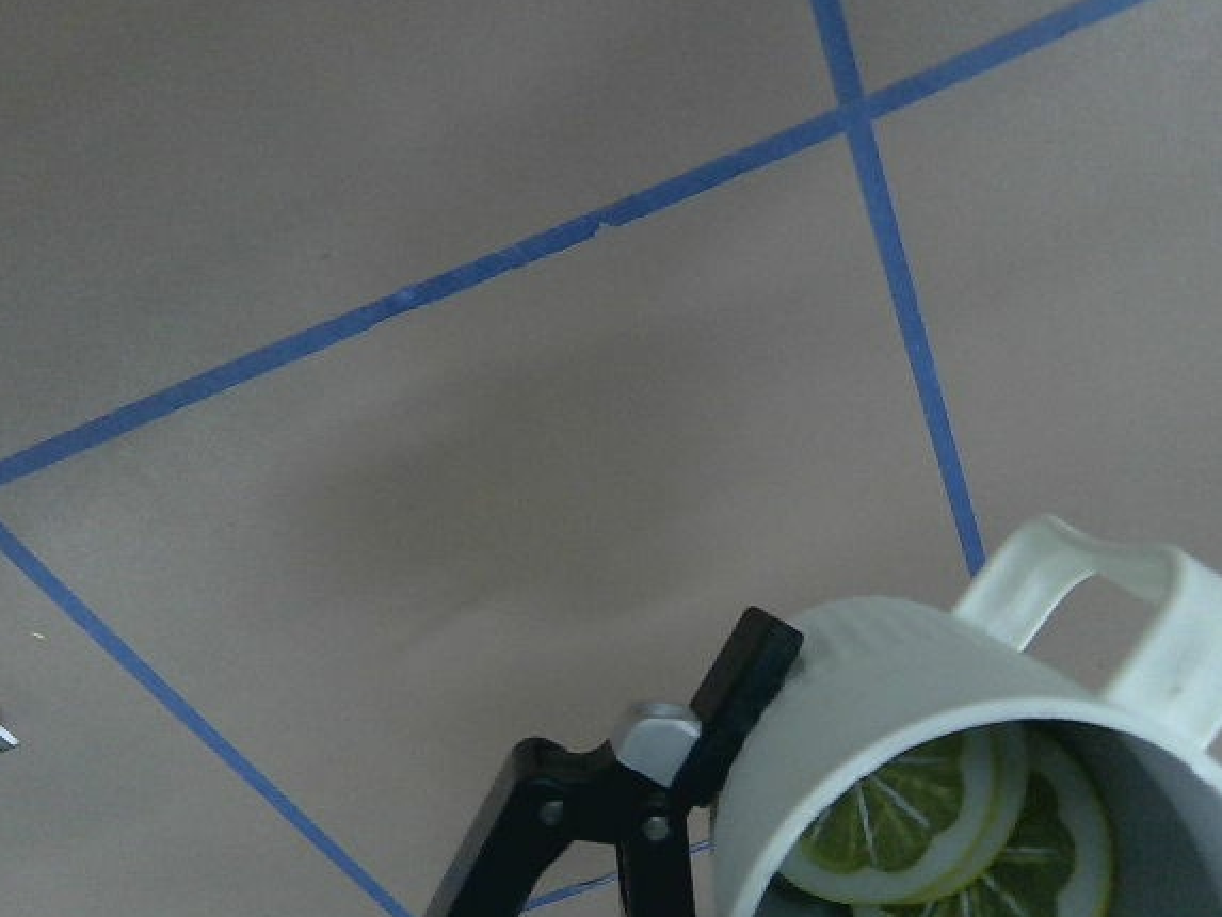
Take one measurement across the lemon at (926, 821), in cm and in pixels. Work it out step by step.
True size ≈ 5.7 cm
Edge pixels: (797, 886), (1026, 772)
Size in pixels = √((1026 - 797)² + (886 - 772)²) = 256 px
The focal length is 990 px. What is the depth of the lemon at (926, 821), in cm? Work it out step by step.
Depth = focal length × true size / size in pixels = 990 × 5.7 / 256 = 22.0 cm
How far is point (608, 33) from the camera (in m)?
0.34
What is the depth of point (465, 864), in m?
0.21
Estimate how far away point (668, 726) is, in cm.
21.3
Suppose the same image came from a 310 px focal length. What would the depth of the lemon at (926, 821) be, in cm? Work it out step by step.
Depth = focal length × true size / size in pixels = 310 × 5.7 / 256 = 6.9 cm
